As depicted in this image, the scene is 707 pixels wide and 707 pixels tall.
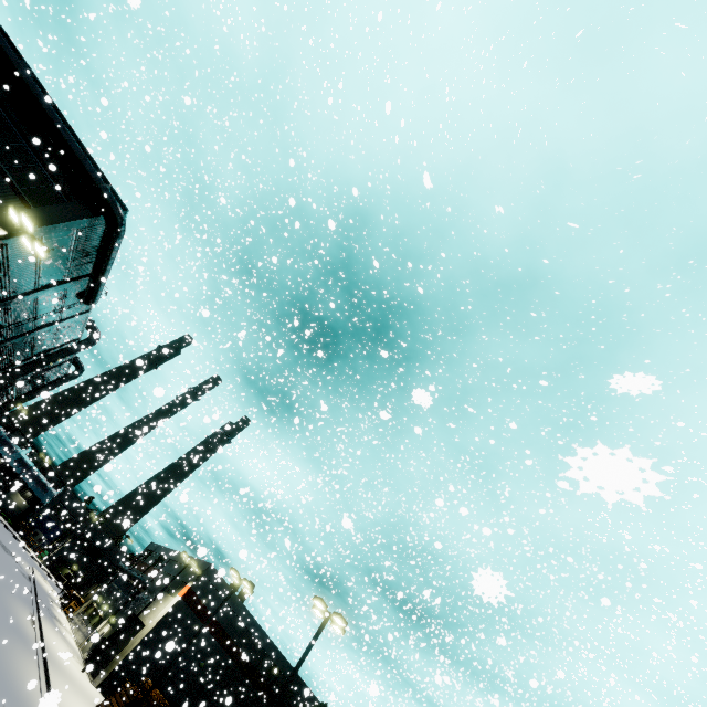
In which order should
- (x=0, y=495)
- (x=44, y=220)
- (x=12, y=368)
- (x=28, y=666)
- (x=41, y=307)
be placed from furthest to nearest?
(x=0, y=495), (x=12, y=368), (x=41, y=307), (x=28, y=666), (x=44, y=220)

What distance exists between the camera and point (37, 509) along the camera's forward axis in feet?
255

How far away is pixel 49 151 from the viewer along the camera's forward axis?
1873cm

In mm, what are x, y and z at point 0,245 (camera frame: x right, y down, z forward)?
(-17285, -5275, 17312)

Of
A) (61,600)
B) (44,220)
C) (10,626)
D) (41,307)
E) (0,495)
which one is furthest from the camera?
(0,495)

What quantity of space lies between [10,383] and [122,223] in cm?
3260

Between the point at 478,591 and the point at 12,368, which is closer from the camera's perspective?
the point at 478,591

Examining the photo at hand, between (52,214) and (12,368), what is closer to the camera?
(52,214)

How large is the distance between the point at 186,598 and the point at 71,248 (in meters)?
31.3

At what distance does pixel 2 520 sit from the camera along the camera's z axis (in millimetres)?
60844

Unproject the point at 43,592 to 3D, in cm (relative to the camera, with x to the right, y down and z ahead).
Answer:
(-3558, 2746, 4059)

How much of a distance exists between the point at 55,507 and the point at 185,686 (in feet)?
211

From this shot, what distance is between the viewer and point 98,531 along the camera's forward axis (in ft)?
254

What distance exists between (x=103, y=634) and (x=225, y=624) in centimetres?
1237

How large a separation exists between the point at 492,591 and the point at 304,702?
5028 cm

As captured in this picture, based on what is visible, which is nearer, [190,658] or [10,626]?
[10,626]

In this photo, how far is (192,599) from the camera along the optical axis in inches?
1310

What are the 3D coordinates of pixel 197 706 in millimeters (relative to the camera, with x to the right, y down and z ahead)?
(-13825, 31217, 31266)

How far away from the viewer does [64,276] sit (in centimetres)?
2383

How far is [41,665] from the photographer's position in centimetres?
2091

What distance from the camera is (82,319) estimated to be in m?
33.0

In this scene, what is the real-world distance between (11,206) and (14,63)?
8068 mm

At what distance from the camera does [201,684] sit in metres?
31.9
